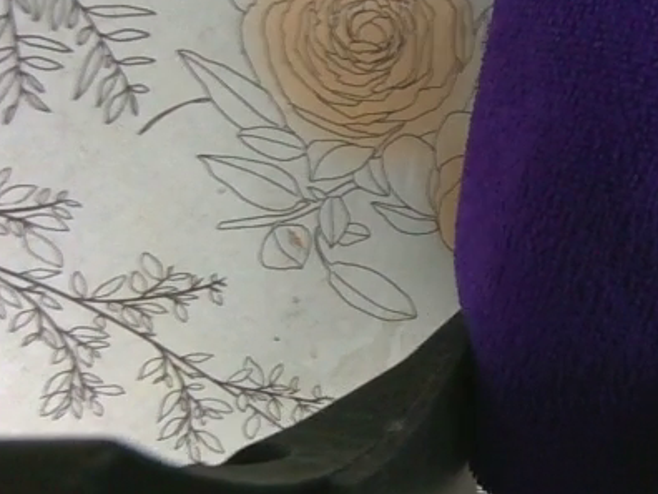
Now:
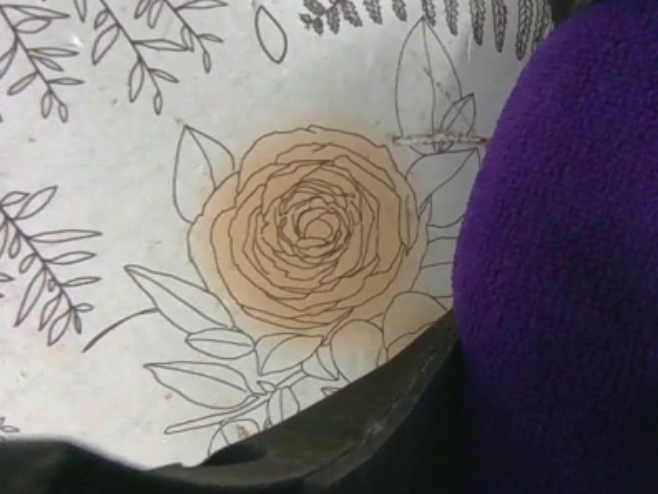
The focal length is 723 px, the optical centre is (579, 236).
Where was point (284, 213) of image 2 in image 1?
[337, 12]
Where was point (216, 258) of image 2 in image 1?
[268, 52]
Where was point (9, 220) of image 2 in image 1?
out of view
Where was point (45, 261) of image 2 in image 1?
[101, 36]
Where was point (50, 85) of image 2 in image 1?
out of view
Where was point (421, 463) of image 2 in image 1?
on the gripper
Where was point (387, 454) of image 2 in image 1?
on the gripper
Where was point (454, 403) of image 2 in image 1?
on the gripper
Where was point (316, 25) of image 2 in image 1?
out of view
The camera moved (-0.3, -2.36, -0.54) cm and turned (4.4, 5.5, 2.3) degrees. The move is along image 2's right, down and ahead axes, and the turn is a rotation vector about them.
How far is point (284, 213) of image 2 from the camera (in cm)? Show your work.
Match in image 1: (337, 12)
Lens distortion: small
Corrected for the turn = (337, 12) rotated by (-4.4, -5.5, -2.3) degrees = (255, 76)
Shift in y = 76 - 213 = -137 px
Pixels from centre = 76 - 236 = -160 px
Depth = (focal length * move down - pixels from centre * move ahead) / shift = (723 * (-2.36) - (-160) * (-0.54)) / (-137) = (-1706.28 - 86.4) / (-137) = -1792.68 / (-137) = 13.1 cm
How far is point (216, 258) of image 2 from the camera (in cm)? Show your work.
Match in image 1: (268, 52)
Lens distortion: small
Corrected for the turn = (268, 52) rotated by (-4.4, -5.5, -2.3) degrees = (181, 117)
Shift in y = 117 - 258 = -141 px
Pixels from centre = 117 - 236 = -119 px
Depth = (focal length * move down - pixels from centre * move ahead) / shift = (723 * (-2.36) - (-119) * (-0.54)) / (-141) = (-1706.28 - 64.26) / (-141) = -1770.54 / (-141) = 12.6 cm
